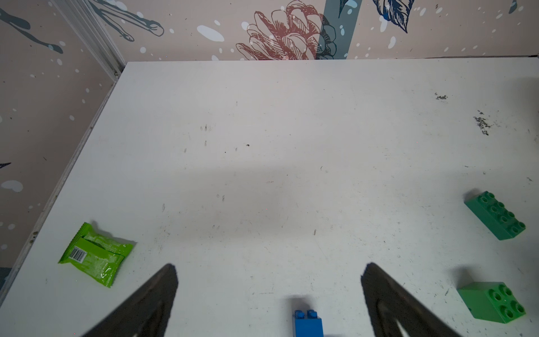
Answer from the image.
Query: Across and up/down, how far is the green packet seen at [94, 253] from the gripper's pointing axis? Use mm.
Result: left: 244 mm, then down: 136 mm
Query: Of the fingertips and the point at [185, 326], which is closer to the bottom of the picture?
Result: the point at [185, 326]
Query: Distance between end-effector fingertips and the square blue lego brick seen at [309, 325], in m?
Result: 0.180 m
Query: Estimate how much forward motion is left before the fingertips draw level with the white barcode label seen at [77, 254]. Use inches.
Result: 4.8 in
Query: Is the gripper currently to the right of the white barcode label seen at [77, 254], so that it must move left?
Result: yes
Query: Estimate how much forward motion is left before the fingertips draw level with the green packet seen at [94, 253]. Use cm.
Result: 12.2 cm
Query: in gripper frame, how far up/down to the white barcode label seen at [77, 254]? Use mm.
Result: down: 137 mm
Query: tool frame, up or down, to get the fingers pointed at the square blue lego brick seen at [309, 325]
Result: down
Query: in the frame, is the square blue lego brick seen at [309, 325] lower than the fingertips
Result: yes
